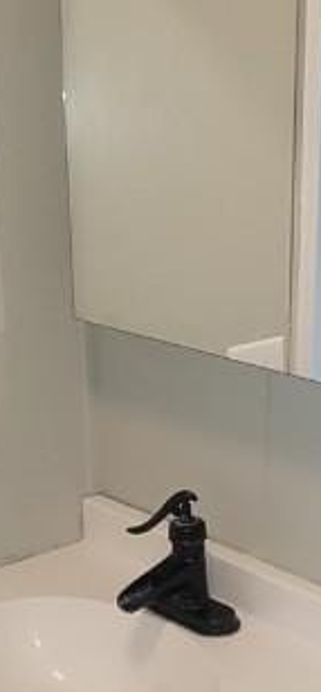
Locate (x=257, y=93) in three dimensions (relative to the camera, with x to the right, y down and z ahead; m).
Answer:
(0.11, -0.28, 1.15)

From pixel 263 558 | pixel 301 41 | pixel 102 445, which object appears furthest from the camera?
pixel 102 445

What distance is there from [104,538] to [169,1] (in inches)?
30.2

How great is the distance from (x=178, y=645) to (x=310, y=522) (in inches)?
9.3

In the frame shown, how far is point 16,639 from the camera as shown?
4.29 ft

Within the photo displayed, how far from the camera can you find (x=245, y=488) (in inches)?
50.9

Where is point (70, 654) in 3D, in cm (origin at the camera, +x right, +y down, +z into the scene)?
(-13, 43, 131)

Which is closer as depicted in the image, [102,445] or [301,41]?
[301,41]

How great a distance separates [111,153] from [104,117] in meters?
0.05

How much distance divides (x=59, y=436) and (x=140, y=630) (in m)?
0.35

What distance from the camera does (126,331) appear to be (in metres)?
1.38

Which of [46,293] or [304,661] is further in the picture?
[46,293]

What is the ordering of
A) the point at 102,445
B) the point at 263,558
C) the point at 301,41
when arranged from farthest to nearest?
the point at 102,445 → the point at 263,558 → the point at 301,41

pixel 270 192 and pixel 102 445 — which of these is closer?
pixel 270 192

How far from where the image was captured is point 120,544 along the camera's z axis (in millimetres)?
1480

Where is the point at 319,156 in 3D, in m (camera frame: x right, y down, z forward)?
(0.17, -0.20, 1.08)

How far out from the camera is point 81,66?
4.47 ft

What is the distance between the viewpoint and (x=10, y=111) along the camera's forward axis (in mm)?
1350

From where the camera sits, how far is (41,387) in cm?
145

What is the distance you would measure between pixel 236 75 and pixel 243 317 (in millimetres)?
276

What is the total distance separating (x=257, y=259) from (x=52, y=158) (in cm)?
38

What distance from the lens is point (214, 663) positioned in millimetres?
1142

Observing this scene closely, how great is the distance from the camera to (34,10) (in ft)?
4.45
